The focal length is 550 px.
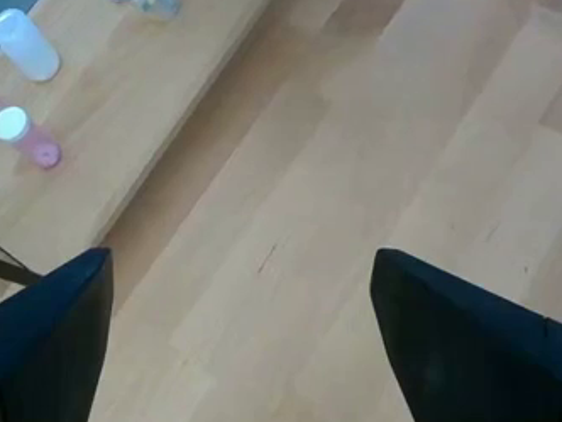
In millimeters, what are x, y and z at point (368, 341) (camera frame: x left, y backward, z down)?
(-59, -406, 92)

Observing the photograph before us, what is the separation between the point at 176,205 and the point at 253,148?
0.080 metres

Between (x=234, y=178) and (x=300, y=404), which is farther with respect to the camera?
(x=234, y=178)

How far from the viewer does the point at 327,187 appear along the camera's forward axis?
44.4 cm

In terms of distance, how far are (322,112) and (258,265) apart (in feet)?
0.456

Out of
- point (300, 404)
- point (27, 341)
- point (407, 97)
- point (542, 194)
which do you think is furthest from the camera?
point (407, 97)

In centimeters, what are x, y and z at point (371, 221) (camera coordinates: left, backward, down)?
(-6.6, -43.4, 0.7)

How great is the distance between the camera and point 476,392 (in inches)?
3.15

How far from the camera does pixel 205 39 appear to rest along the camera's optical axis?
17.53 inches

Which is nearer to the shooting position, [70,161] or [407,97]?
[70,161]

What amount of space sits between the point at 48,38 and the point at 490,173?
384 millimetres

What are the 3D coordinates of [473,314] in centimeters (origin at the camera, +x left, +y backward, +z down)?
(-2.6, -8.1, 1.4)

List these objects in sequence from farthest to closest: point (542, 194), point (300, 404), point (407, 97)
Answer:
point (407, 97)
point (542, 194)
point (300, 404)

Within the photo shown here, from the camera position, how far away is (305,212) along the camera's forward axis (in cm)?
44.0

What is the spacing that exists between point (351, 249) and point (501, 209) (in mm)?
112

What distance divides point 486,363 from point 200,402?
35.5 cm

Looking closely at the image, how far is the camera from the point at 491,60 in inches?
18.42

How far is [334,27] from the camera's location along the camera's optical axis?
1.609 feet

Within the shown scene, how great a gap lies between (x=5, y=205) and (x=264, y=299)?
0.219m

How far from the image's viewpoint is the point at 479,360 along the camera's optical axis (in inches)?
3.12

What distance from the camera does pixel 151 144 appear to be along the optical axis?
421 mm

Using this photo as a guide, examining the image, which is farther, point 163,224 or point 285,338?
point 163,224

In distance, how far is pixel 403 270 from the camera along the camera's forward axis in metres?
0.098
